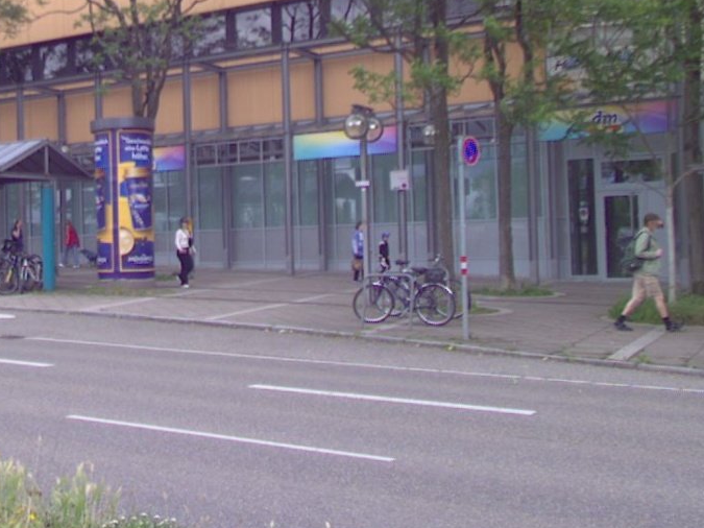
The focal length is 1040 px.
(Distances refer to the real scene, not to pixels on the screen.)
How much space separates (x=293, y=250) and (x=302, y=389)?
61.0 feet

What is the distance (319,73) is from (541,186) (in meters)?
7.24

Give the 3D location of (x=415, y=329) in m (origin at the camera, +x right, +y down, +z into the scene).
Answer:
(0.96, 1.02, 17.69)

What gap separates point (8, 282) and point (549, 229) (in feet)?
47.7

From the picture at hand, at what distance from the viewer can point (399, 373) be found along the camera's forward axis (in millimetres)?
13460

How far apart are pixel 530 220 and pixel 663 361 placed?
1329cm

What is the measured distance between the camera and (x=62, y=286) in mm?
27646

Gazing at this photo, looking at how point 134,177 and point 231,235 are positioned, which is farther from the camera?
point 231,235

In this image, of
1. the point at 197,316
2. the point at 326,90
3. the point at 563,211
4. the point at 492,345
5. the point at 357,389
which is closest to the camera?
the point at 357,389

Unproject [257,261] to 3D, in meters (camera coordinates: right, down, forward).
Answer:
(-3.04, -0.06, 33.23)

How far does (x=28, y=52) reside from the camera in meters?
36.9

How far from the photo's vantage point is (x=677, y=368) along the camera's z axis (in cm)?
1375

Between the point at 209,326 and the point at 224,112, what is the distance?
15.5 meters

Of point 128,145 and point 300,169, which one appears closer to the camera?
point 128,145

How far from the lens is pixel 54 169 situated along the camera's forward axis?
26.2 m

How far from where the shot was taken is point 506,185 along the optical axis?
82.1 feet

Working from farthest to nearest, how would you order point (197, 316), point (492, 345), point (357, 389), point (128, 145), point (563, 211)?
1. point (563, 211)
2. point (128, 145)
3. point (197, 316)
4. point (492, 345)
5. point (357, 389)

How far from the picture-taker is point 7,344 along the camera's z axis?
618 inches

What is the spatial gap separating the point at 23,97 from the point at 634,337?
26216mm

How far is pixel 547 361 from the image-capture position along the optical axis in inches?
578

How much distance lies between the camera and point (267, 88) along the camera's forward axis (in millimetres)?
32792

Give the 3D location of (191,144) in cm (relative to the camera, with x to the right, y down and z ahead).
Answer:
(-483, -350, 3113)

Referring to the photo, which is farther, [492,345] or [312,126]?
[312,126]
